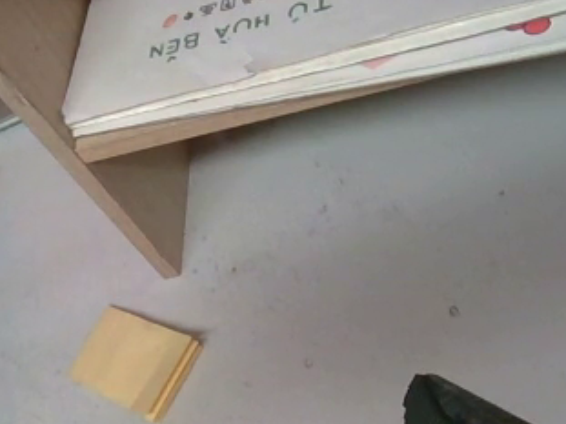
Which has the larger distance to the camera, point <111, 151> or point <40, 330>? Point <40, 330>
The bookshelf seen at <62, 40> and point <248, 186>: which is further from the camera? Point <248, 186>
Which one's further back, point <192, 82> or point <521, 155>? Point <521, 155>
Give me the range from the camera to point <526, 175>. 15.8 inches
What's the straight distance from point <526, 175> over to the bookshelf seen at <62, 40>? 9.8 inches
